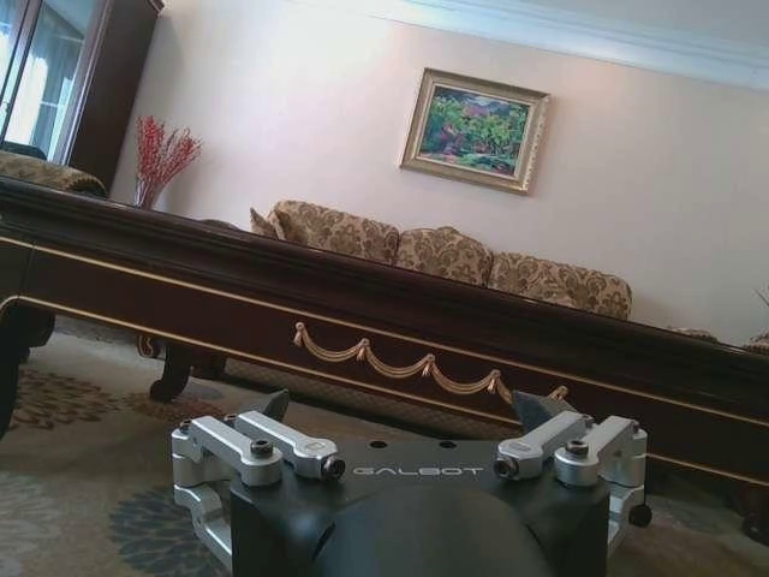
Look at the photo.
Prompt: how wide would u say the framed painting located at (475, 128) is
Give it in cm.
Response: About 80.0 cm

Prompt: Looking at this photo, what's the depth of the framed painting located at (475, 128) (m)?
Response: About 2.915 m

